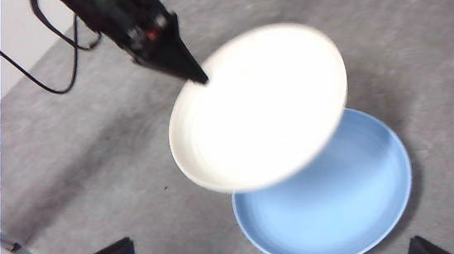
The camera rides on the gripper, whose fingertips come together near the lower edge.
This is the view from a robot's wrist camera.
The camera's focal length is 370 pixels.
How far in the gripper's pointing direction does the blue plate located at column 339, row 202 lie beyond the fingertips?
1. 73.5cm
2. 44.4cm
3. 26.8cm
3

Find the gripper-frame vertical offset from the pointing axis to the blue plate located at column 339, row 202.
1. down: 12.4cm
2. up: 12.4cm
1

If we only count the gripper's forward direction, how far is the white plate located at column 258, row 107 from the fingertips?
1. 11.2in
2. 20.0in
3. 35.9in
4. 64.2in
1

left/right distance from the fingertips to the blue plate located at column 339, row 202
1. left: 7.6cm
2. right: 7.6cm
2

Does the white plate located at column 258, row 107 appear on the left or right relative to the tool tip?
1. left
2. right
1

